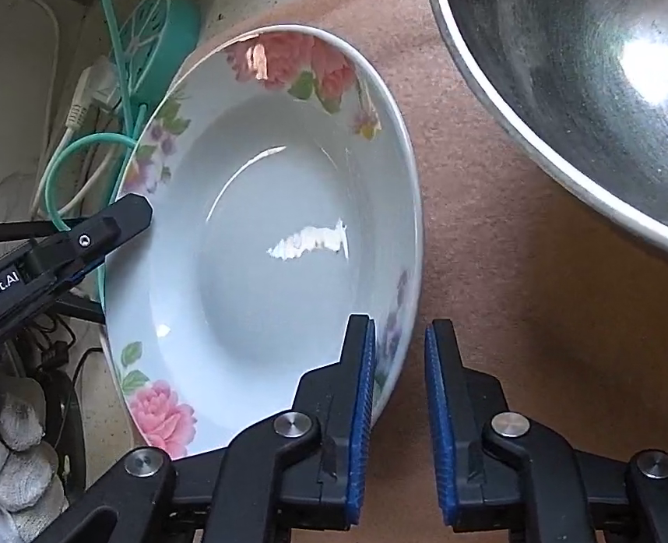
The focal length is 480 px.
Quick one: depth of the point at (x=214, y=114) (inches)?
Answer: about 7.9 inches
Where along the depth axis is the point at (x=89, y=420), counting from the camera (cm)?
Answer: about 38.1 centimetres
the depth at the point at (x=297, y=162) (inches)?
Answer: about 7.2 inches
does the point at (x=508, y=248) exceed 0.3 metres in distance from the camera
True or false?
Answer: false
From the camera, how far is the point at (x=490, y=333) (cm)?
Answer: about 13.5 centimetres
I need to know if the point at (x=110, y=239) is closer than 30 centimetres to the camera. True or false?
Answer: true
